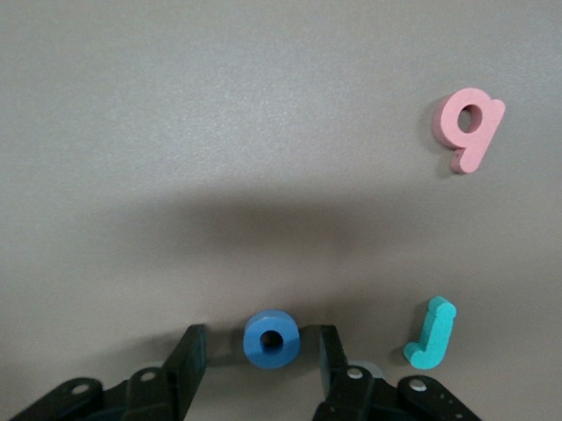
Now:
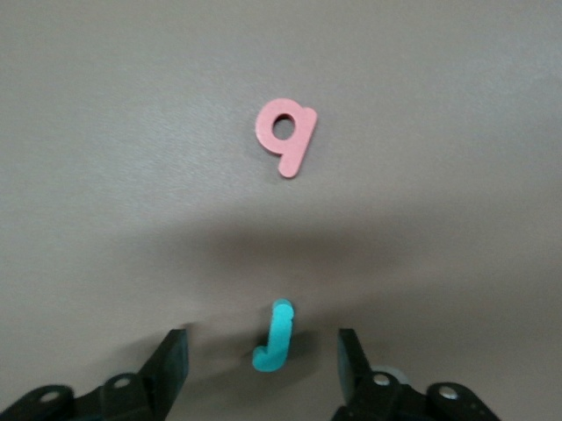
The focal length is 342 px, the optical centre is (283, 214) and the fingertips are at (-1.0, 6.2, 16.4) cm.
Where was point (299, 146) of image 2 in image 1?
[483, 140]
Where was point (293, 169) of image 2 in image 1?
[475, 165]
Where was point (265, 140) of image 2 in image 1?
[449, 132]
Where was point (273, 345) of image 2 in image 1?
[433, 343]
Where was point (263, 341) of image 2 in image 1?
[415, 338]
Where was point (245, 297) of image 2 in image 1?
[402, 293]
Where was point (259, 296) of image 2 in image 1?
[415, 293]
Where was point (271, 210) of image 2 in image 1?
[439, 205]
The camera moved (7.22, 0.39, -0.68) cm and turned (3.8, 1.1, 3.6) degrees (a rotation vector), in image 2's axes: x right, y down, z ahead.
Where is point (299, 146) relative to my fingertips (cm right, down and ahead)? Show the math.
Same point in image 1: (483, 140)
Lens distortion: small
Corrected for the turn = (483, 140) rotated by (-3.8, -1.1, -3.6) degrees = (468, 152)
Parallax in x = 468 - 299 = 169 px
Pixels from centre = 468 - 283 = 185 px
Depth = (focal length * move right - pixels from centre * move ahead) / parallax = (342 * 7.22 - 185 * (-0.68)) / 169 = (2469.24 - (-125.8)) / 169 = 2595.04 / 169 = 15.4 cm
Right of the camera = (x - centre x) * depth / focal length = (299 - 283) * 15.4 / 342 = 0.7 cm
Down from the camera = (y - centre y) * depth / focal length = (146 - 214) * 15.4 / 342 = -3.1 cm
From the fingertips = (right, down, depth) - fingertips = (0.7, -3.1, 15.4) - (-1.0, 6.2, 16.4) = (1.7, -9.3, -1.0) cm
Between the fingers? no
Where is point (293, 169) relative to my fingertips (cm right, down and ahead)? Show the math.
Same point in image 1: (475, 165)
Lens distortion: small
Corrected for the turn = (475, 165) rotated by (-3.8, -1.1, -3.6) degrees = (462, 177)
Parallax in x = 462 - 293 = 169 px
Pixels from centre = 462 - 283 = 179 px
Depth = (focal length * move right - pixels from centre * move ahead) / parallax = (342 * 7.22 - 179 * (-0.68)) / 169 = (2469.24 - (-121.72)) / 169 = 2590.96 / 169 = 15.3 cm
Right of the camera = (x - centre x) * depth / focal length = (293 - 283) * 15.3 / 342 = 0.4 cm
Down from the camera = (y - centre y) * depth / focal length = (169 - 214) * 15.3 / 342 = -2.0 cm
From the fingertips = (right, down, depth) - fingertips = (0.4, -2.0, 15.3) - (-1.0, 6.2, 16.4) = (1.4, -8.2, -1.1) cm
Between the fingers? no
